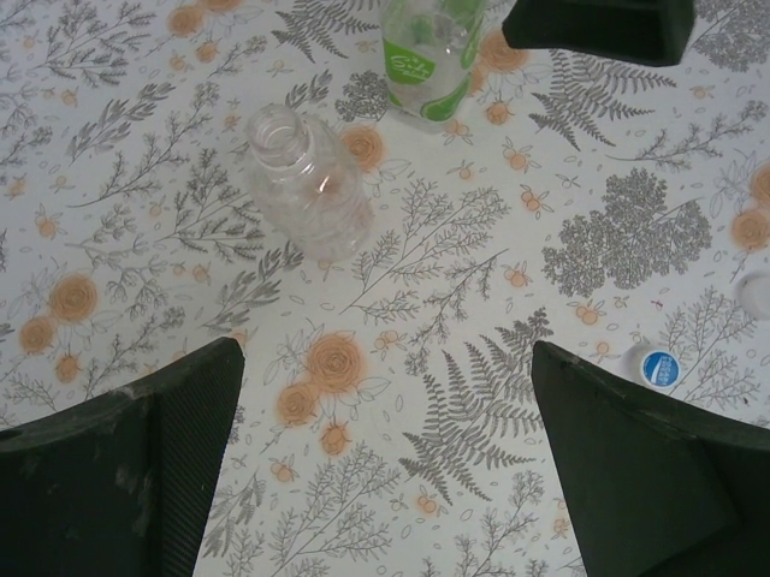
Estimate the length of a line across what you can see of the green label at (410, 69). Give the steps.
Physical size ≈ 3.2 cm
Endpoints: (385, 58), (428, 78)
Apparent size = sqrt((428 - 385)^2 + (78 - 58)^2) = 47 px
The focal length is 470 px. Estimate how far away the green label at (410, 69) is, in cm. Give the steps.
Distance from the camera = focal length * physical size / apparent size = 470 * 3.2 / 47 = 32.0 cm
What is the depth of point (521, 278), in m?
0.36
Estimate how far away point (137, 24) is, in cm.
41.4
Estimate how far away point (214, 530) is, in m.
0.35
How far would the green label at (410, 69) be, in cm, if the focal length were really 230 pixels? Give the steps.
Distance from the camera = focal length * physical size / apparent size = 230 * 3.2 / 47 = 15.7 cm
